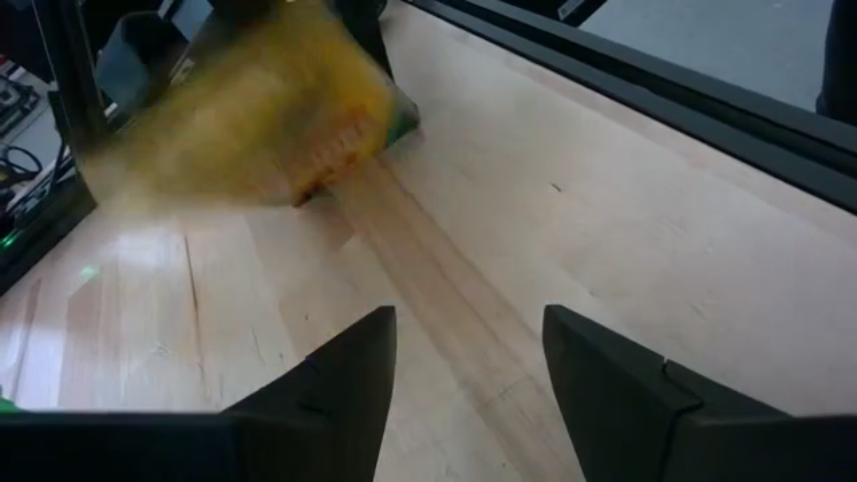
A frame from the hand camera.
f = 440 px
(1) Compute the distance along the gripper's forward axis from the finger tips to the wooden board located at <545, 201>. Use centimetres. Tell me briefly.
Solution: Still 3.7 centimeters.
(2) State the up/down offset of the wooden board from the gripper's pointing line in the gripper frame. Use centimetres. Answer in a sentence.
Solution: The wooden board is 2.1 centimeters up.
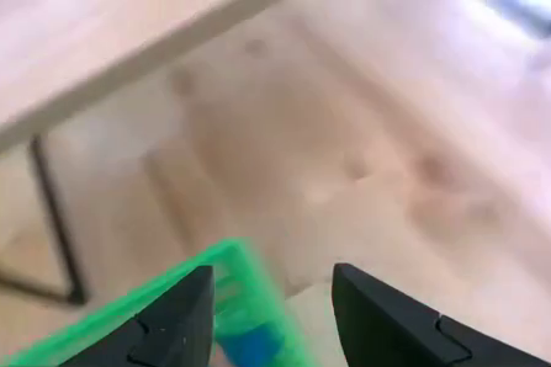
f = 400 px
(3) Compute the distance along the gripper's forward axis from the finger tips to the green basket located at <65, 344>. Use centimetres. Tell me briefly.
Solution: Still 7.3 centimeters.
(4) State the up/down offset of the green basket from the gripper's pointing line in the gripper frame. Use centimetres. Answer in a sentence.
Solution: The green basket is 7.4 centimeters down.
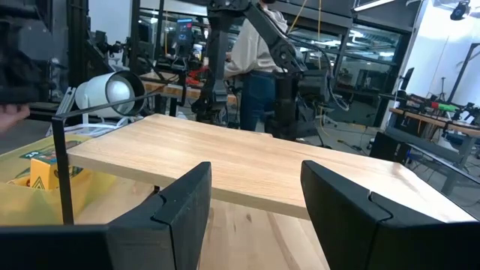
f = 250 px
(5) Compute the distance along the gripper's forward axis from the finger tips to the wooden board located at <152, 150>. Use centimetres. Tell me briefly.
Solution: Still 15.2 centimeters.
